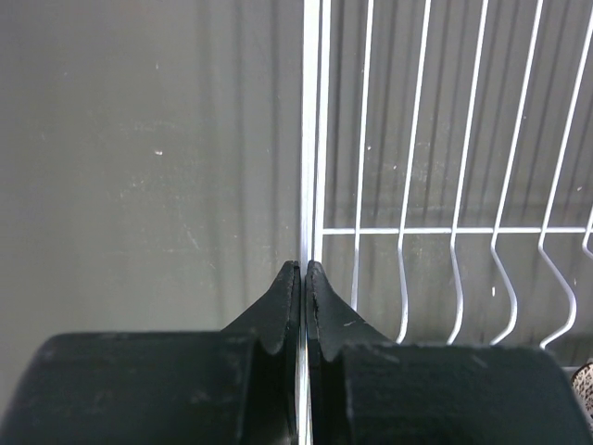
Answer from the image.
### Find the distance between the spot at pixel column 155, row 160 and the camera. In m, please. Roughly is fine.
0.22 m

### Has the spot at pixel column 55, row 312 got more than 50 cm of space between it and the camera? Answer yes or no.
No

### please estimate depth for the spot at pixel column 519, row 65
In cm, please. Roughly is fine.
22 cm

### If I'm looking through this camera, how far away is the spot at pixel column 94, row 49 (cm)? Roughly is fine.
20 cm

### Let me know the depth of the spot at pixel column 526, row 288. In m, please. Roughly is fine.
0.27 m

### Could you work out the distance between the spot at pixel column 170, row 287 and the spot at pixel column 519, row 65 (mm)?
266 mm

